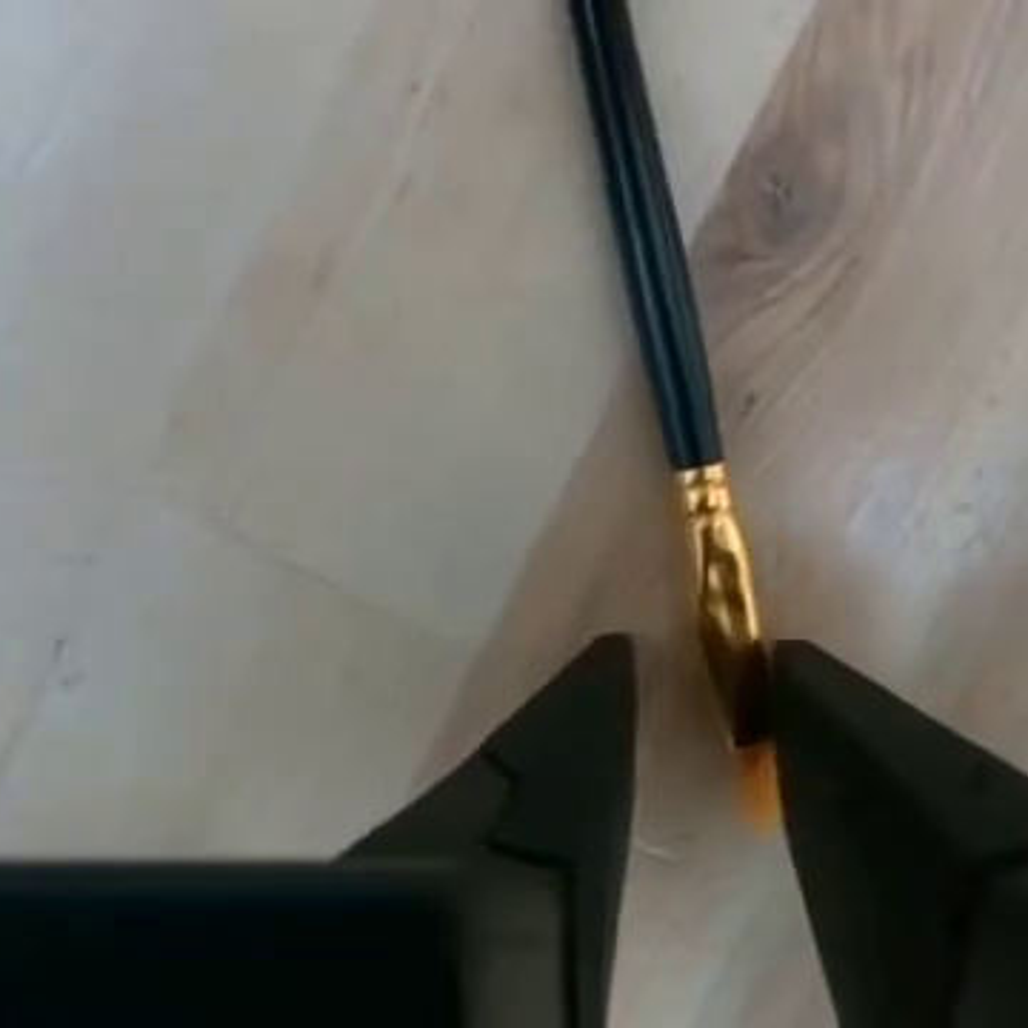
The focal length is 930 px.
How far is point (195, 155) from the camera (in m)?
0.093
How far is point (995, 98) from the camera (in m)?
0.096
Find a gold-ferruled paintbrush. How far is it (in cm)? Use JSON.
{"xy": [646, 224], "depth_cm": 9.3}
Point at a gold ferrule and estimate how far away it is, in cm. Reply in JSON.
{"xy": [735, 643], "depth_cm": 9.8}
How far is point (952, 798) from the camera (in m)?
0.067
